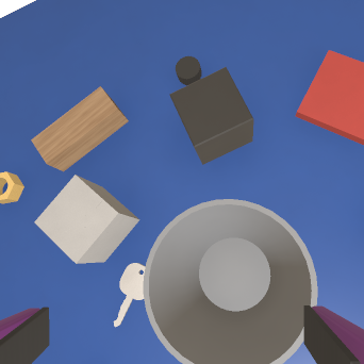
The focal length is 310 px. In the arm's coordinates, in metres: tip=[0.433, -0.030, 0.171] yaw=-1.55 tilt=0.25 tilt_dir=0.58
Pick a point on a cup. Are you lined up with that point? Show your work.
Cup: at (229, 288)
Going straight down, the gripper lands at: (215, 285)
Error right in the image ≈ 0.011 m
Error up in the image ≈ -0.002 m
Image right, in the arm's axes = (cos(yaw), sin(yaw)) = (cos(-1.55), sin(-1.55)) = (0.021, -1.000)
Image up, in the arm's axes = (-sin(yaw), cos(yaw)) = (1.000, 0.021)
Move = error right × image right + error up × image up = 0.011 × (0.021, -1.000) + (-0.002) × (1.000, 0.021) = (-0.002, -0.011) m
New position = tip + move = (0.433, -0.030) + (-0.002, -0.011) = (0.431, -0.041) m
Length of the move = √((-0.002)² + (-0.011)²) = 0.011 m
Lined up (within 0.02 m)? 0.011 < 0.02, so yes
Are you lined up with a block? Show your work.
Block: at (86, 222)
Going straight down, the gripper lands at: (215, 285)
Error right in the image ≈ -0.090 m
Error up in the image ≈ 0.049 m
Image right, in the arm's axes = (cos(yaw), sin(yaw)) = (cos(-1.55), sin(-1.55)) = (0.021, -1.000)
Image up, in the arm's axes = (-sin(yaw), cos(yaw)) = (1.000, 0.021)
Move = error right × image right + error up × image up = -0.090 × (0.021, -1.000) + 0.049 × (1.000, 0.021) = (0.047, 0.091) m
New position = tip + move = (0.433, -0.030) + (0.047, 0.091) = (0.480, 0.061) m
Length of the move = √(0.047² + 0.091²) = 0.102 m
Lined up (within 0.02 m)? 0.102 ≥ 0.02, so no
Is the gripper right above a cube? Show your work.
Cube: at (214, 115)
Going straight down, the gripper lands at: (215, 285)
Error right in the image ≈ 0.006 m
Error up in the image ≈ 0.126 m
Image right, in the arm's axes = (cos(yaw), sin(yaw)) = (cos(-1.55), sin(-1.55)) = (0.021, -1.000)
Image up, in the arm's axes = (-sin(yaw), cos(yaw)) = (1.000, 0.021)
Move = error right × image right + error up × image up = 0.006 × (0.021, -1.000) + 0.126 × (1.000, 0.021) = (0.126, -0.003) m
New position = tip + move = (0.433, -0.030) + (0.126, -0.003) = (0.559, -0.033) m
Length of the move = √(0.126² + (-0.003)²) = 0.126 m
Lined up (within 0.02 m)? 0.126 ≥ 0.02, so no
